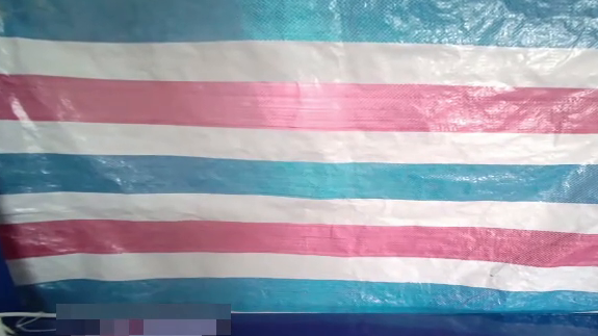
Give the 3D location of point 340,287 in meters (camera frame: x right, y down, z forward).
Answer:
(0.062, 0.263, 0.537)

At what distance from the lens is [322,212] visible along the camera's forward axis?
20.74 inches

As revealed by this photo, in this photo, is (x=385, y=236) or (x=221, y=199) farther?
(x=221, y=199)

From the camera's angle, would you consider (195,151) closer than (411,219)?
No

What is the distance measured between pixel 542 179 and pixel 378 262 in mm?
311

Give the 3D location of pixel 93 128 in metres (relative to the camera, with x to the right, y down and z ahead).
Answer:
(-0.271, -0.066, 0.599)

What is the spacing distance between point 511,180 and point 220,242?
1.560 feet

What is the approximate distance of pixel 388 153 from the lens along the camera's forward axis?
452 millimetres

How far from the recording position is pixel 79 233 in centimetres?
64.5

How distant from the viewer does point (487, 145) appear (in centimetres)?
41.1

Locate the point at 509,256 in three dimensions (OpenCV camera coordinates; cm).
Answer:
(31.0, 17.4, 42.4)

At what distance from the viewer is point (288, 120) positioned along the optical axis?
1.575 feet

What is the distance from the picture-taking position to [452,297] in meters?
0.466

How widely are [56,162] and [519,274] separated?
0.713 meters

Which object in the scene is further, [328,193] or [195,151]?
[195,151]

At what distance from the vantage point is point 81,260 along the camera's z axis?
65.1 centimetres

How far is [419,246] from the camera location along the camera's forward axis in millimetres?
485

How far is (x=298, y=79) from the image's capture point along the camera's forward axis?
1.477 ft

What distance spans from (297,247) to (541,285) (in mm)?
395

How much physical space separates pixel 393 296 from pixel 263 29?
0.524m

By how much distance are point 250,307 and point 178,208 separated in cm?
24.7
